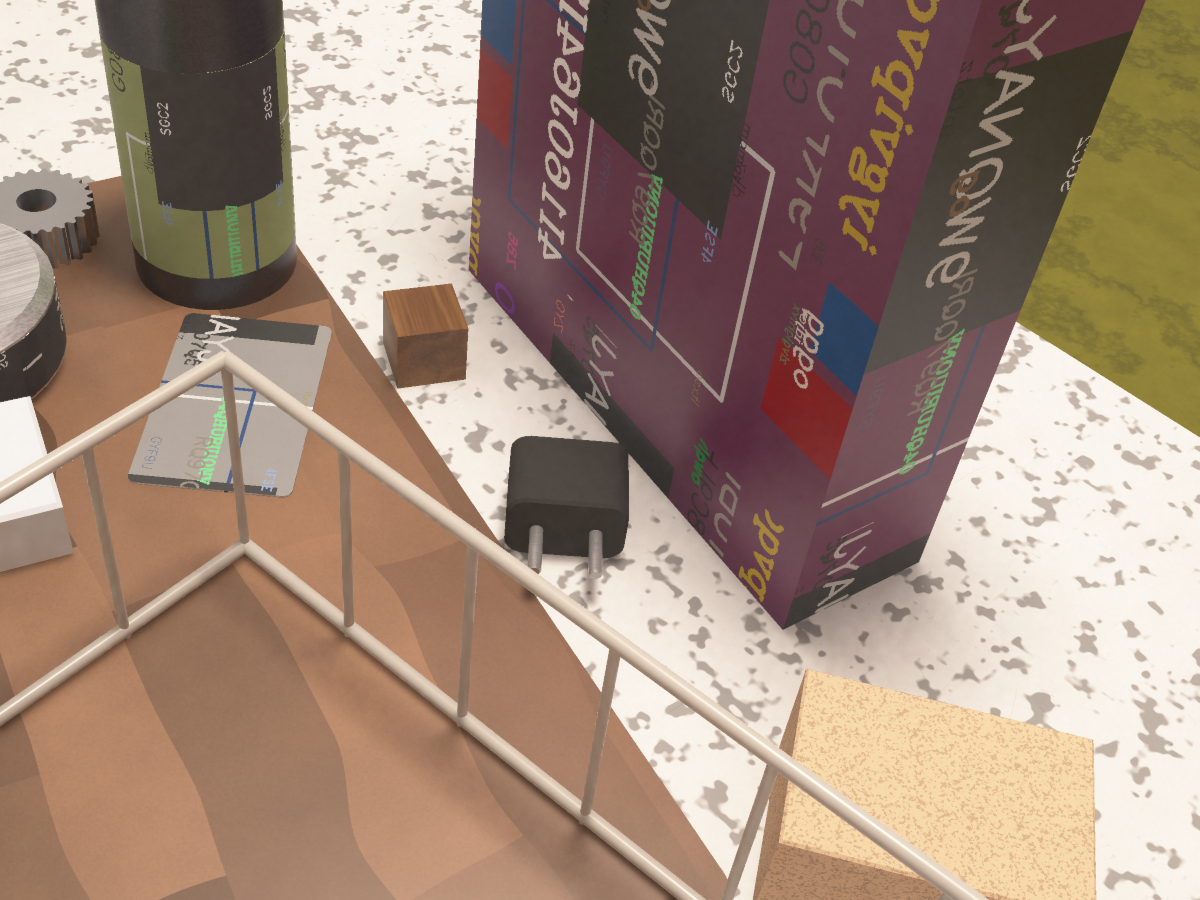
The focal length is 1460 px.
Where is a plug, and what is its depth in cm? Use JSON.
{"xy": [567, 499], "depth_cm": 45.9}
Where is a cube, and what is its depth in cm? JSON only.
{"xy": [425, 335], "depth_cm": 50.9}
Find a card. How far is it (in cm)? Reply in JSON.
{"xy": [198, 415], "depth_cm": 50.3}
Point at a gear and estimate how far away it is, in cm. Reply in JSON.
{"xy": [51, 213], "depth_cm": 54.5}
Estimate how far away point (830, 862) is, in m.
0.364
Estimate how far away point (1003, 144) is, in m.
0.350
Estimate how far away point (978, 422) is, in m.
0.544
